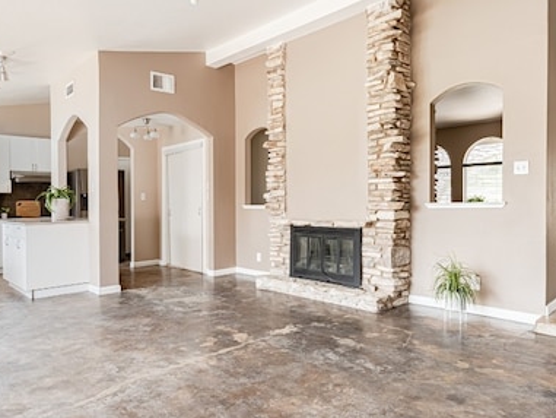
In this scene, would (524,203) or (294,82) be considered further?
(294,82)

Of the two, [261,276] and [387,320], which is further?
[261,276]

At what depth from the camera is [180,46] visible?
19.9 feet

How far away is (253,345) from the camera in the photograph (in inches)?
140

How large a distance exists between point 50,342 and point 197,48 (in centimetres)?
434

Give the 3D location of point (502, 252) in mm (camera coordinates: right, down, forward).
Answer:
(2052, 394, 4165)

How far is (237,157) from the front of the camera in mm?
6986

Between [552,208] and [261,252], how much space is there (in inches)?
150

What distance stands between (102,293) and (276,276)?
220 centimetres

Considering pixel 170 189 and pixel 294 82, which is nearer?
pixel 294 82

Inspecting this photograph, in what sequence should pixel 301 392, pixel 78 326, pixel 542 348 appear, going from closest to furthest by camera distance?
pixel 301 392
pixel 542 348
pixel 78 326

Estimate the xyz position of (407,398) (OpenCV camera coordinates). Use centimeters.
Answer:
(74, 108, 259)

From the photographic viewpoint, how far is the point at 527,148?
156 inches

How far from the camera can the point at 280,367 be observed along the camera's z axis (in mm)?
3092

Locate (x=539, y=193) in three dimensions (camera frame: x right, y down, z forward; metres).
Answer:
(2.23, -0.13, 3.90)

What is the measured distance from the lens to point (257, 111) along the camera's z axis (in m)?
6.68

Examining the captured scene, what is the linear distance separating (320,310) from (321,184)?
5.30 feet

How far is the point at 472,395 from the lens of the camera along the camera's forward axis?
2.63 metres

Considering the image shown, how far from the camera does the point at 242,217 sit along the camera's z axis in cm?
694

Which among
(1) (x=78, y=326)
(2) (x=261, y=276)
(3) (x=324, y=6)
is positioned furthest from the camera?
(2) (x=261, y=276)

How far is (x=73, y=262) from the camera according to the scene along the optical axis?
5.74 meters

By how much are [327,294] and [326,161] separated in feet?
5.24

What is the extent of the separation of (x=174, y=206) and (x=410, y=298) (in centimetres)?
452
